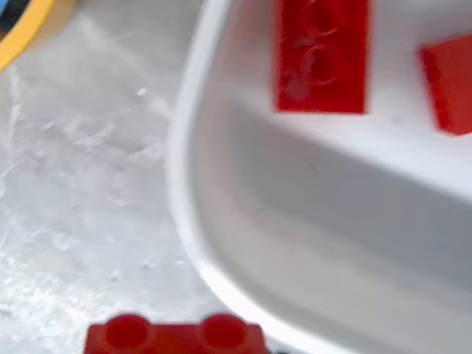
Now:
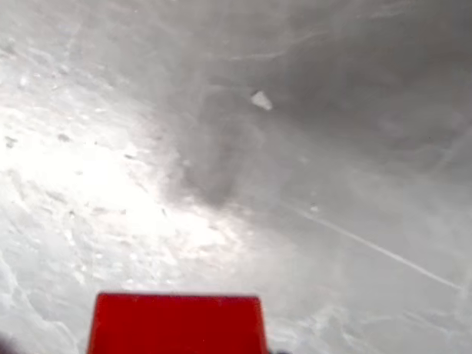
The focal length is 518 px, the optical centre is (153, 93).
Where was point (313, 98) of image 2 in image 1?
hidden
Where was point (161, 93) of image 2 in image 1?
hidden
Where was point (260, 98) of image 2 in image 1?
hidden
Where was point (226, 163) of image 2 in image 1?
out of view
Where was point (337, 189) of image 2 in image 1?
out of view
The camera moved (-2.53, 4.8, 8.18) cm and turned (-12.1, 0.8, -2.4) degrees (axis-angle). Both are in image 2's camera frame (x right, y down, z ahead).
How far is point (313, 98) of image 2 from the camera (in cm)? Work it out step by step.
Same point in image 1: hidden, so can't triangulate
Estimated depth ≈ 14.5 cm
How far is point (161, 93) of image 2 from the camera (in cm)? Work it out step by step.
Same point in image 1: hidden, so can't triangulate
Estimated depth ≈ 14.8 cm
